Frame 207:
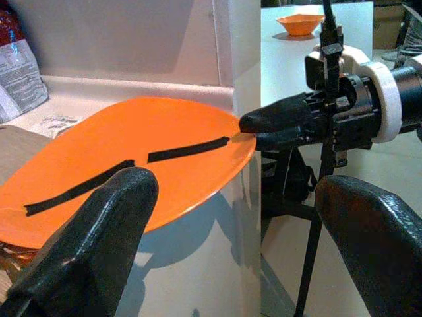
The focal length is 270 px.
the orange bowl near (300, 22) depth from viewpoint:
36.9 inches
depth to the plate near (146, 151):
10.5 inches
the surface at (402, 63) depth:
8.2 inches
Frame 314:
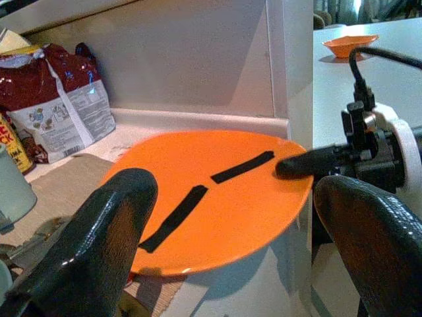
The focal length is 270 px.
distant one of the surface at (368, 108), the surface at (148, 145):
the surface at (148, 145)
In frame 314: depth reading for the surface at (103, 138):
19.7 inches
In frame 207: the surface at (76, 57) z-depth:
16.0 inches
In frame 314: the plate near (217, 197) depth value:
10.5 inches
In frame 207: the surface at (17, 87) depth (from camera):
16.4 inches
